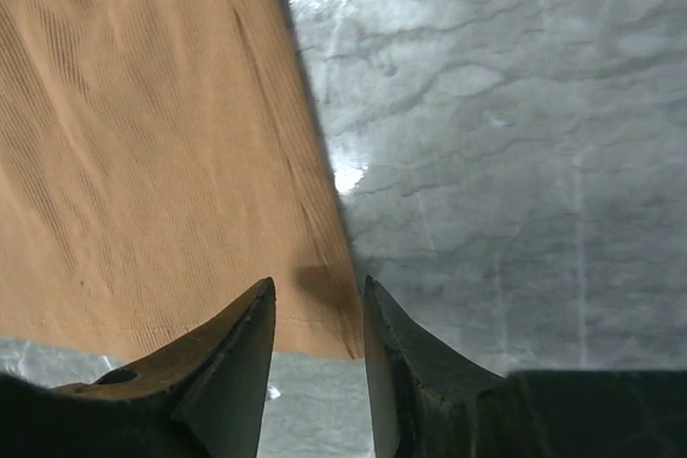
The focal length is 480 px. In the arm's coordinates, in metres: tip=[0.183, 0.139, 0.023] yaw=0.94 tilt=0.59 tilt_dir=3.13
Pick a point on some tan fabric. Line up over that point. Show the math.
Tan fabric: pixel (133, 172)
Going straight down, the gripper lands at: (335, 271)
Error right in the image ≈ -0.081 m
Error up in the image ≈ 0.028 m
Image right, in the arm's axes = (cos(yaw), sin(yaw)) = (cos(0.94), sin(0.94)) = (0.590, 0.808)
Image up, in the arm's axes = (-sin(yaw), cos(yaw)) = (-0.808, 0.590)
Move = error right * image right + error up * image up = -0.081 * (0.590, 0.808) + 0.028 * (-0.808, 0.590) = (-0.070, -0.049) m
New position = tip + move = (0.183, 0.139) + (-0.070, -0.049) = (0.113, 0.090) m
Distance to move = sqrt((-0.070)^2 + (-0.049)^2) = 0.085 m
Lined up already (within 0.02 m)? 0.085 >= 0.02, so no
